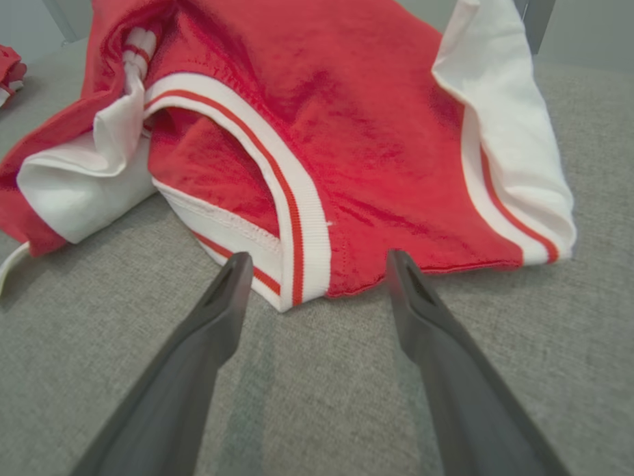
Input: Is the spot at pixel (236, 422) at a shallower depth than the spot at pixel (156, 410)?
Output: Nope
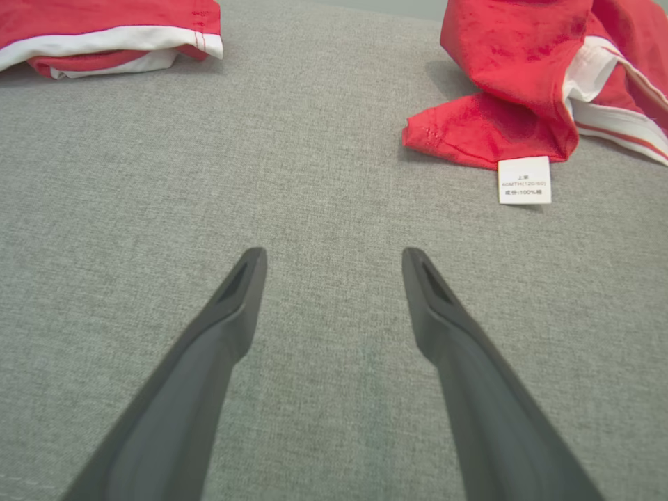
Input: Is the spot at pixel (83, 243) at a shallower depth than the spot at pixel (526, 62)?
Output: Yep
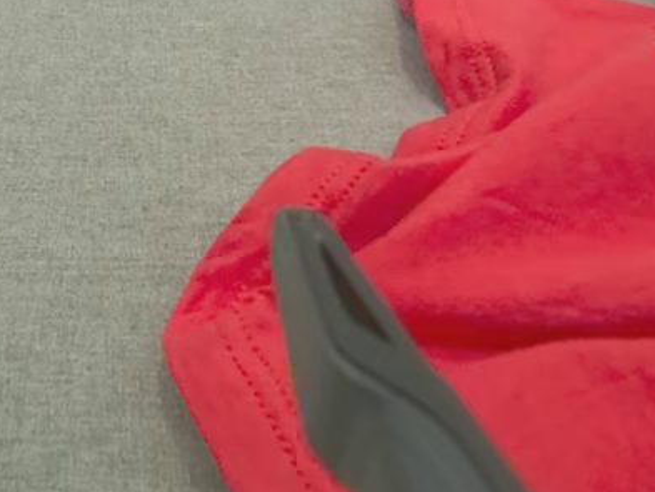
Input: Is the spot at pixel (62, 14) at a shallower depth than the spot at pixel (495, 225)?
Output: Nope
